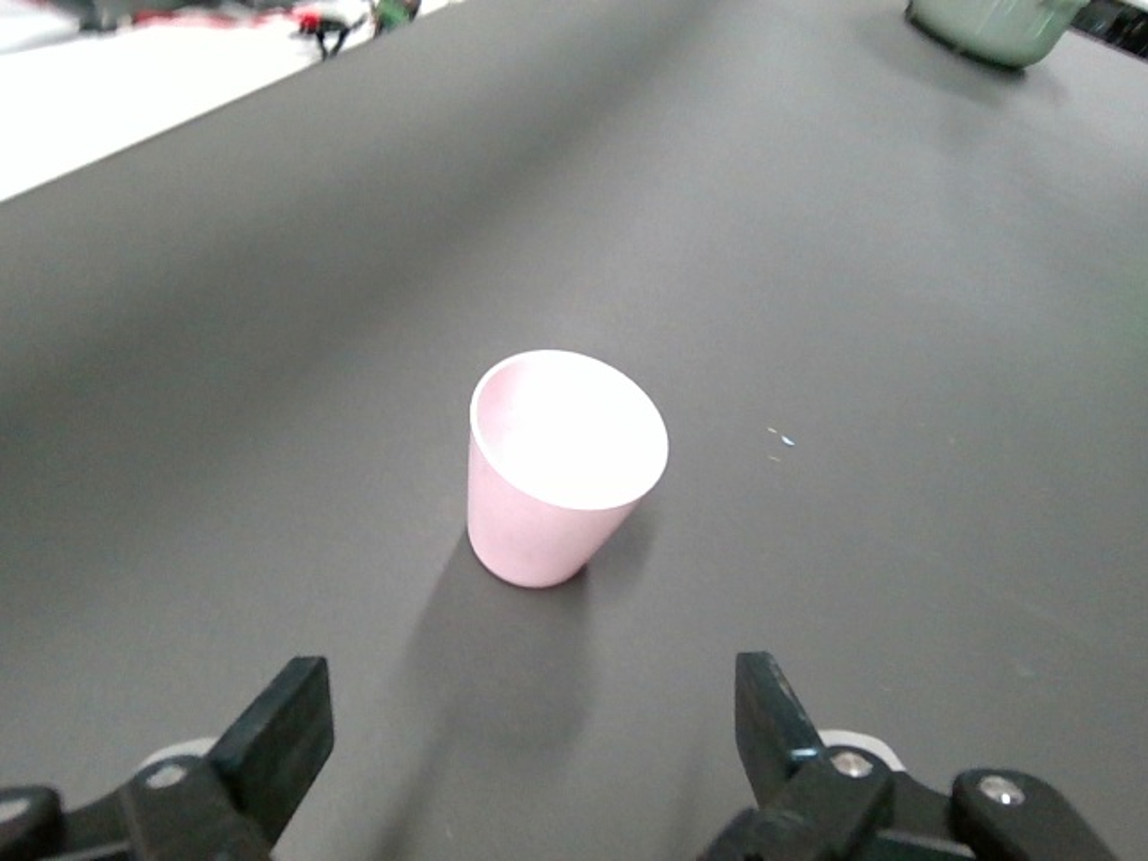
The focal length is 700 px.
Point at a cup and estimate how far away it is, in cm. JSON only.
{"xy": [567, 438], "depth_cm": 30.5}
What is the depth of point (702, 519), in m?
0.35
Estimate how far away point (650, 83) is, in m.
0.68
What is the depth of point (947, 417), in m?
0.47
